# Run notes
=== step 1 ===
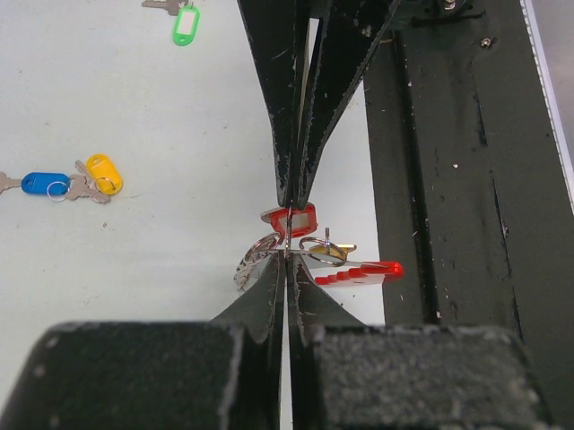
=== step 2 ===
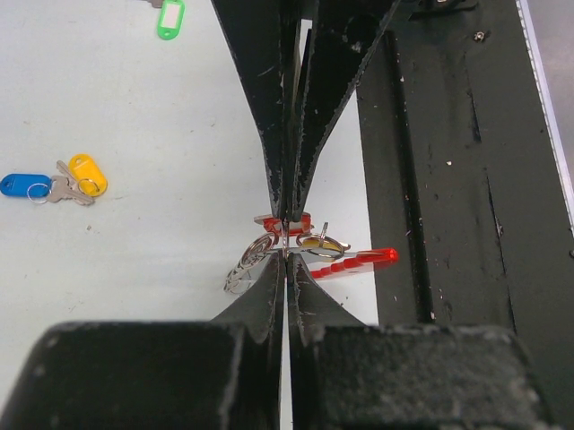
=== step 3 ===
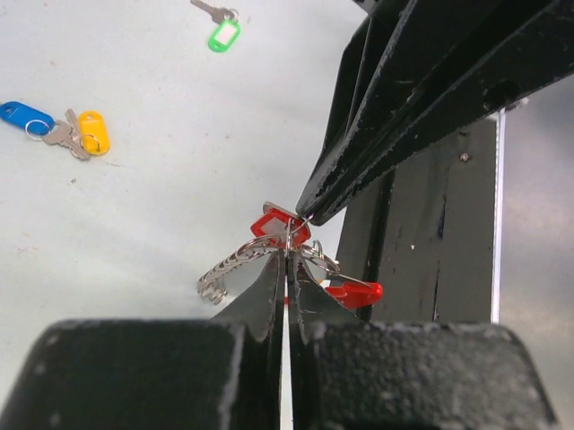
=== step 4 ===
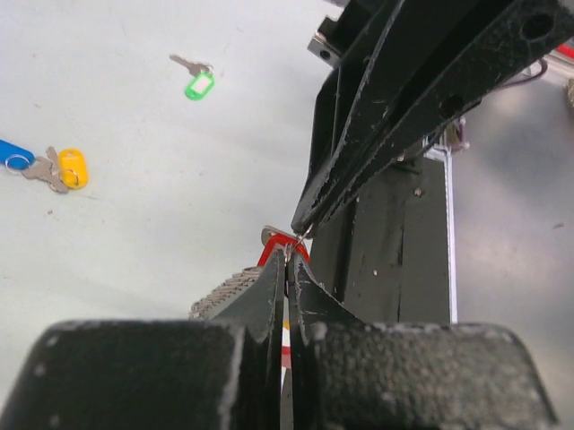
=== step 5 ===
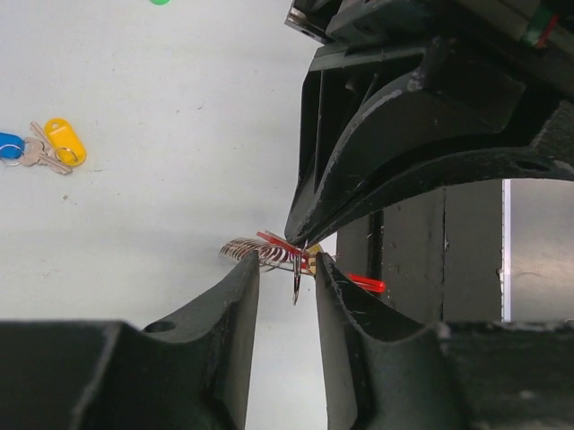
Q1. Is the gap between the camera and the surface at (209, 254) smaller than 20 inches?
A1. Yes.

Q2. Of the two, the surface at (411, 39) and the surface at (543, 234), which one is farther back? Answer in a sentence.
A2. Between the surface at (411, 39) and the surface at (543, 234), the more distant from the lens is the surface at (543, 234).

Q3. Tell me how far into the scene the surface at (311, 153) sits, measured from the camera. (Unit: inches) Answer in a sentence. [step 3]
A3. The z-distance from the camera to the surface at (311, 153) is 14.4 inches.

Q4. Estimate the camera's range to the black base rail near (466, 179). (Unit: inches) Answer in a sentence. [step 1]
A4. The camera depth at the black base rail near (466, 179) is 12.0 inches.

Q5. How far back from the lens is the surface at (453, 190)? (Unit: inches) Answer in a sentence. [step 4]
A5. The surface at (453, 190) lies at roughly 18.3 inches from the camera.

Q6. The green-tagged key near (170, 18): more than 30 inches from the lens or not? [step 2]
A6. No.

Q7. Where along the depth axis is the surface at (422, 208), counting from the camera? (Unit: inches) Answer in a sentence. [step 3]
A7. The distance from the camera to the surface at (422, 208) comes out to 14.4 inches.

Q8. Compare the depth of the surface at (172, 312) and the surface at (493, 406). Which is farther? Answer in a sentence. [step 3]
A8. In terms of distance to the camera, between the surface at (172, 312) and the surface at (493, 406) the larger belongs to the surface at (172, 312).

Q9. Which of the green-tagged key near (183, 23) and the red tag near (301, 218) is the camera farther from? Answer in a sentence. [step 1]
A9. Of the green-tagged key near (183, 23) and the red tag near (301, 218), the one sitting further away is the green-tagged key.

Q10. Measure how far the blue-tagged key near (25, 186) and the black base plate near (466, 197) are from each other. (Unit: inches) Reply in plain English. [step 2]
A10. Straight-line distance, the blue-tagged key near (25, 186) to the black base plate near (466, 197): 15.4 inches.

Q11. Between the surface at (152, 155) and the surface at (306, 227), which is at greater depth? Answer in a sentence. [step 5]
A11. Seen from the camera, of the surface at (152, 155) and the surface at (306, 227) the further one is the surface at (152, 155).

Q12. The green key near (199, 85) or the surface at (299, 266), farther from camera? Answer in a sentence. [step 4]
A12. Seen from the camera, of the green key near (199, 85) and the surface at (299, 266) the further one is the green key near (199, 85).

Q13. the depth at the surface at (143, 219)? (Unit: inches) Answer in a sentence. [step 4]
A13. The camera sees the surface at (143, 219) at a depth of 13.4 inches.

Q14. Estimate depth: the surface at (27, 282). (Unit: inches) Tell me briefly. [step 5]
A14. The surface at (27, 282) sits 11.9 inches from the camera.

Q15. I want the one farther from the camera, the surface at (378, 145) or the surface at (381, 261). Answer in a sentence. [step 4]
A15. Between the surface at (378, 145) and the surface at (381, 261), the more distant from the lens is the surface at (381, 261).

